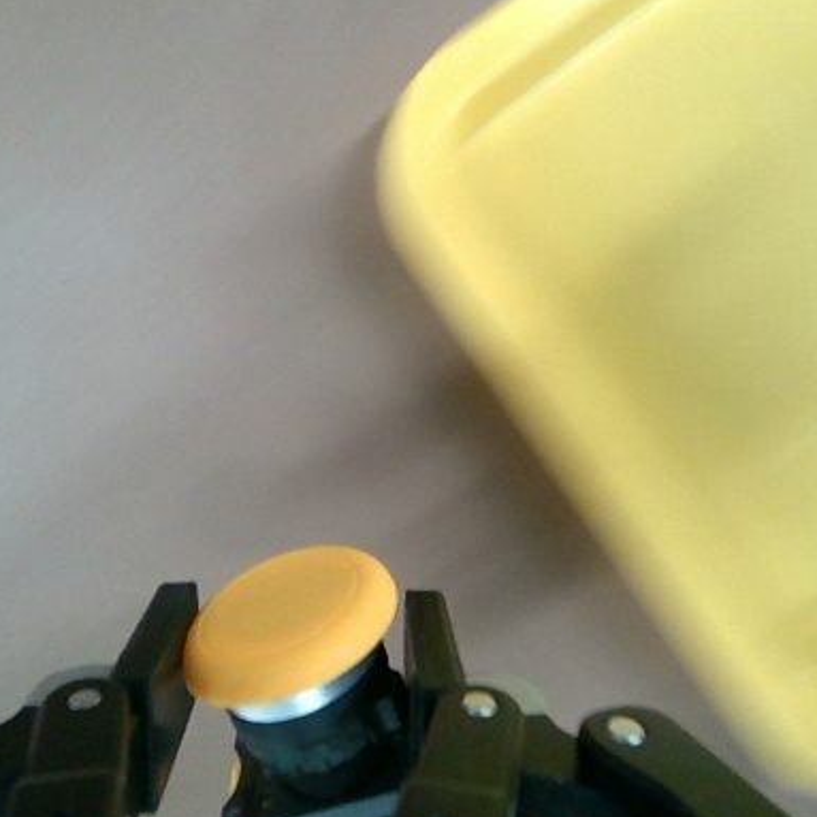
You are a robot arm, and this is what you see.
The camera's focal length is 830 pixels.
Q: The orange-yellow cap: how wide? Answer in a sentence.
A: It measures about 3.8 cm.
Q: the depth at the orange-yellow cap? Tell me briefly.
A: 14.1 cm.
